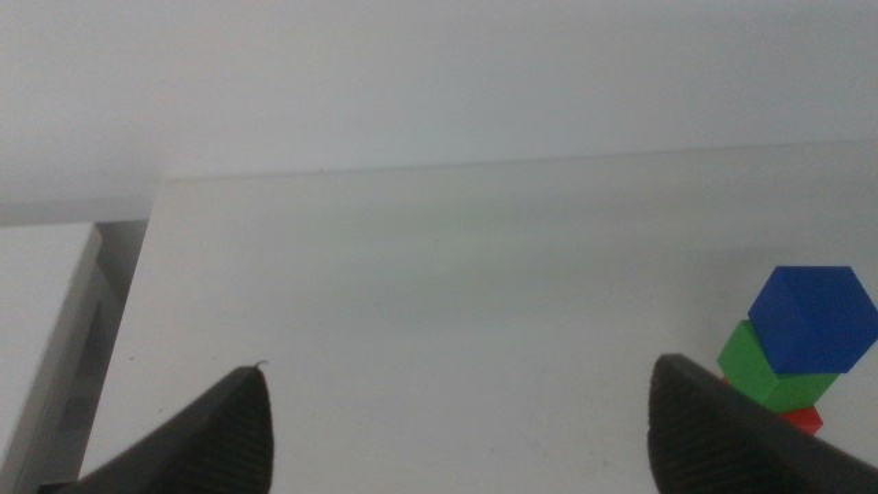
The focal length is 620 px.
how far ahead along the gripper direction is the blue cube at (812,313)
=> 22.9 centimeters
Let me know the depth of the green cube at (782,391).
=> 41.4 centimeters
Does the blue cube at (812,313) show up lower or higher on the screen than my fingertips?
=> Higher
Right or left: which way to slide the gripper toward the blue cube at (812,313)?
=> Right
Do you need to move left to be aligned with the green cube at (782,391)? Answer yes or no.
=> No
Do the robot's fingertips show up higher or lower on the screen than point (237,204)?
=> Lower
